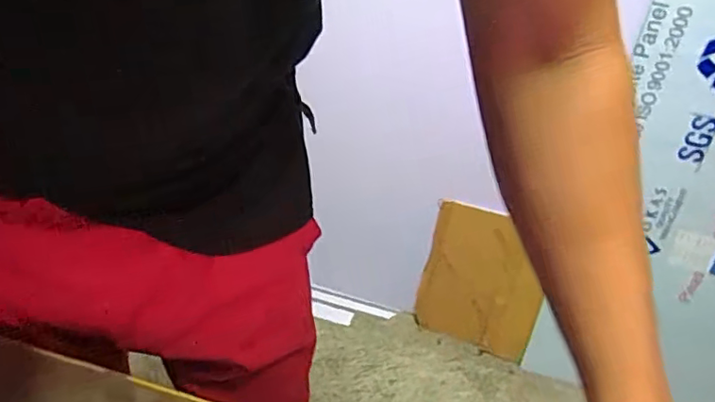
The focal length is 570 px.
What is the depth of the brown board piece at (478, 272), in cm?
136.2
